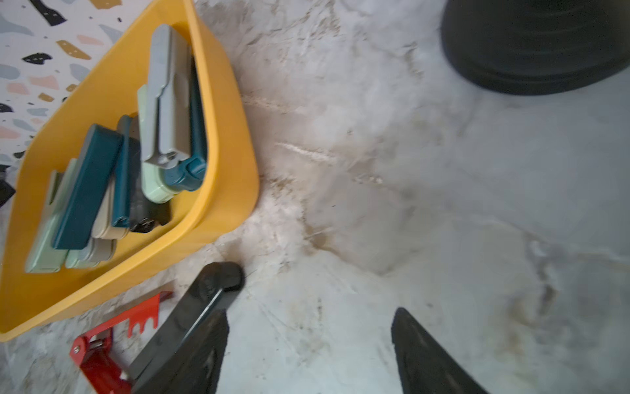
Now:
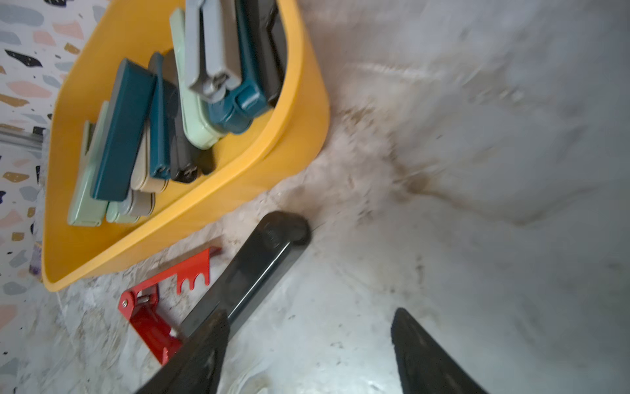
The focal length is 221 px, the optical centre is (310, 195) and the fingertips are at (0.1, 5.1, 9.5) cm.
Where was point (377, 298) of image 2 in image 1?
[290, 334]
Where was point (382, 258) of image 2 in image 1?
[295, 300]
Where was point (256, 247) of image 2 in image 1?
[194, 295]
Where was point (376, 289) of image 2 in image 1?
[290, 326]
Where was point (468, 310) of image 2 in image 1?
[349, 341]
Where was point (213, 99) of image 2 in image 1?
[167, 167]
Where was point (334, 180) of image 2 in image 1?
[263, 235]
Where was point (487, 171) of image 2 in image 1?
[362, 234]
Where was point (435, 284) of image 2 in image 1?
[329, 321]
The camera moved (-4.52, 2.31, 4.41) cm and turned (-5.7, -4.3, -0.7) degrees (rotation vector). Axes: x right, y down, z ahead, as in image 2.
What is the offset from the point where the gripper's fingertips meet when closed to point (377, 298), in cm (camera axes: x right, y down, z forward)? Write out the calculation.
Same point in image 1: (290, 334)
Lens distortion: small
Without the rotation = (290, 334) rotated by (5.7, 4.3, 0.7) degrees = (306, 304)
Disparity in x = 306 − 377 = -71 px
Pixels from centre = 306 − 310 = -4 px
Depth = (focal length × move right − pixels from centre × move ahead) / disparity = (221 × (-4.52) − (-4) × 4.41) / (-71) = (-998.92 − (-17.64)) / (-71) = -981.28 / (-71) = 13.8 cm
Right of the camera ≈ 4.2 cm
Down from the camera ≈ 6.0 cm
Offset = (right, down, depth) − fingertips = (4.2, 6.0, 13.8) − (0.1, 5.1, 9.5) = (4.1, 0.9, 4.3) cm
If I closed now, would that point be between the fingertips? no
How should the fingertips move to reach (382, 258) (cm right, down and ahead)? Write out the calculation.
Same point in image 1: (295, 300)
Lens distortion: small
Without the rotation = (295, 300) rotated by (5.7, 4.3, 0.7) degrees = (311, 274)
Disparity in x = 311 − 382 = -71 px
Pixels from centre = 311 − 310 = 1 px
Depth = (focal length × move right − pixels from centre × move ahead) / disparity = (221 × (-4.52) − 1 × 4.41) / (-71) = (-998.92 − 4.41) / (-71) = -1003.33 / (-71) = 14.1 cm
Right of the camera ≈ 4.6 cm
Down from the camera ≈ 3.8 cm
Offset = (right, down, depth) − fingertips = (4.6, 3.8, 14.1) − (0.1, 5.1, 9.5) = (4.5, -1.3, 4.6) cm
If I closed now, would that point be between the fingertips? no
